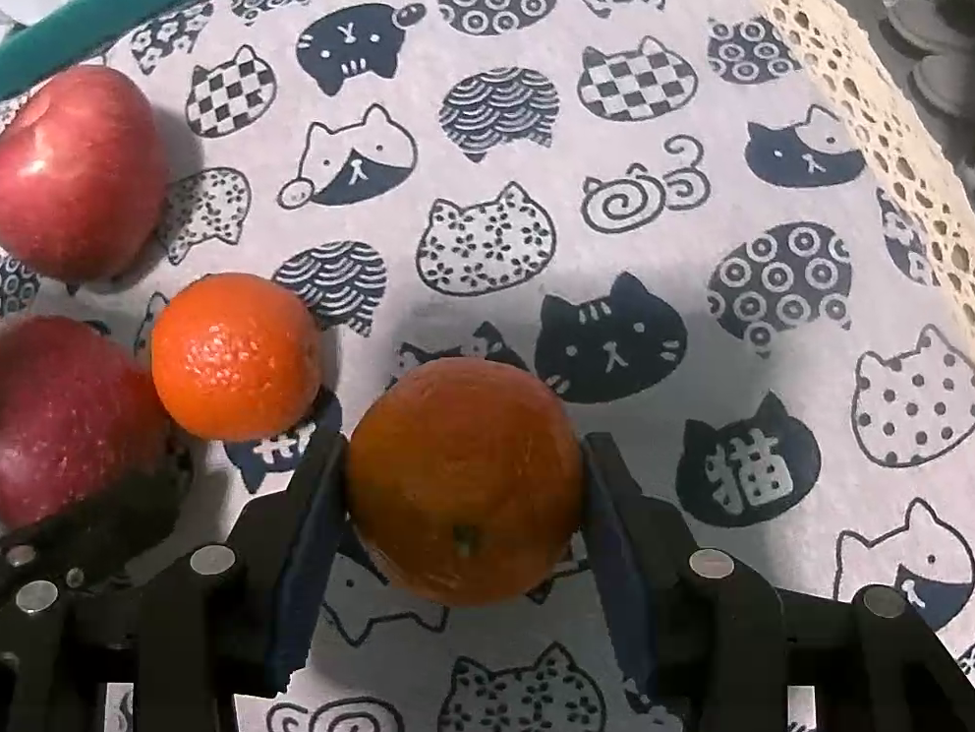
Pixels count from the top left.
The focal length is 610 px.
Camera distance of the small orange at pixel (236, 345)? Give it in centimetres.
13.9 centimetres
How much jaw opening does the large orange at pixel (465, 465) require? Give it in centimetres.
4.2 centimetres
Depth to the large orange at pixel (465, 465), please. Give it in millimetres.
94 millimetres
